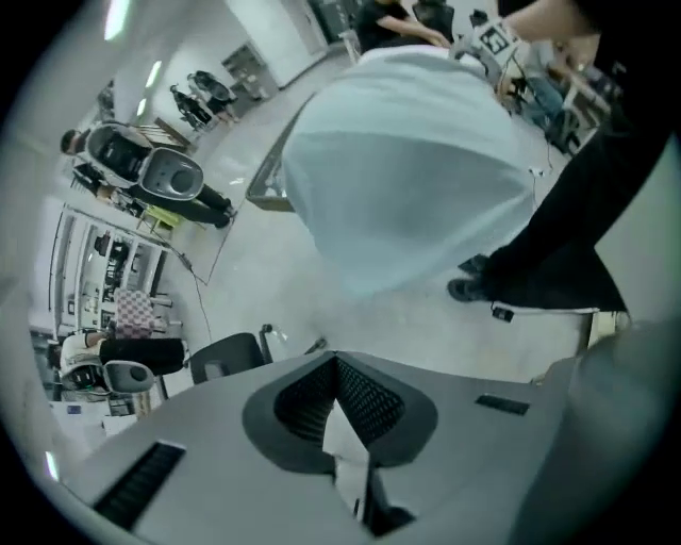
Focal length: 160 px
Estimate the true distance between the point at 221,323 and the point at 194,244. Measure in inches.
48.5 inches or so.

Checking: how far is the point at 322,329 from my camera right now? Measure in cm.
About 93.1 centimeters.

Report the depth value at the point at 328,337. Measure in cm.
Somewhere near 90.9 centimeters.

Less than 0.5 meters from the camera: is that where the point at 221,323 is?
No.

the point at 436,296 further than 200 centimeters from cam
No.

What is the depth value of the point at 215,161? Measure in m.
2.096 meters from the camera.

